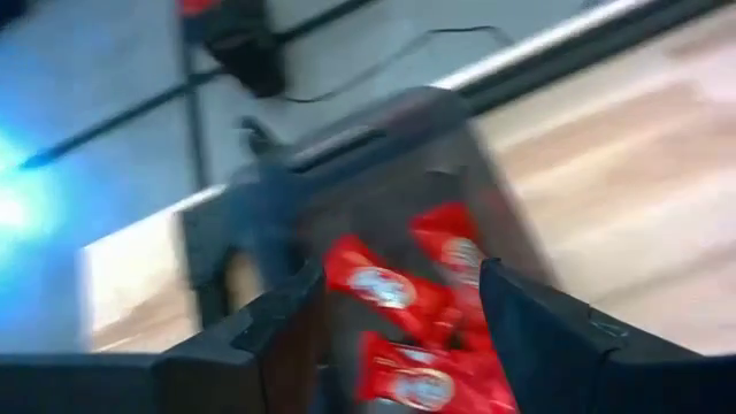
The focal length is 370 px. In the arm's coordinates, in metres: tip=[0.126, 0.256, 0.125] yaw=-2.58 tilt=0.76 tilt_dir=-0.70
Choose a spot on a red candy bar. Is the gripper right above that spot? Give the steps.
Red candy bar: pixel (407, 298)
Spot straight below the gripper: (446, 312)
Offset right in the picture ≈ -0.022 m
Offset up in the picture ≈ 0.009 m
Picture right, in the arm's axes = (cos(yaw), sin(yaw)) = (cos(-2.58), sin(-2.58)) = (-0.846, -0.533)
Picture up, in the arm's axes = (-sin(yaw), cos(yaw)) = (0.533, -0.846)
Move = offset right · picture right + offset up · picture up = -0.022 · (-0.846, -0.533) + 0.009 · (0.533, -0.846) = (0.023, 0.004) m
New position = tip + move = (0.126, 0.256) + (0.023, 0.004) = (0.149, 0.260) m
Distance to move = √(0.023² + 0.004²) = 0.023 m
Lined up (within 0.02 m)? 0.023 ≥ 0.02, so no
